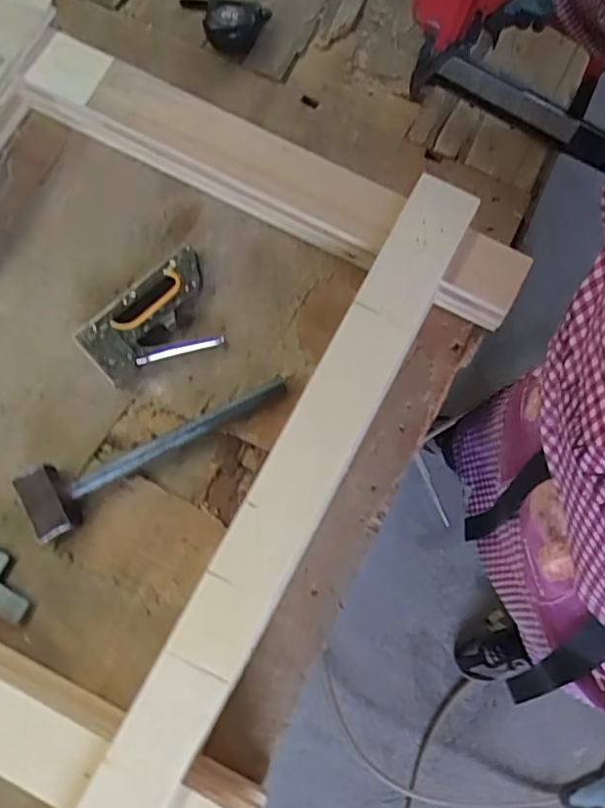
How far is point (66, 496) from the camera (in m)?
0.68
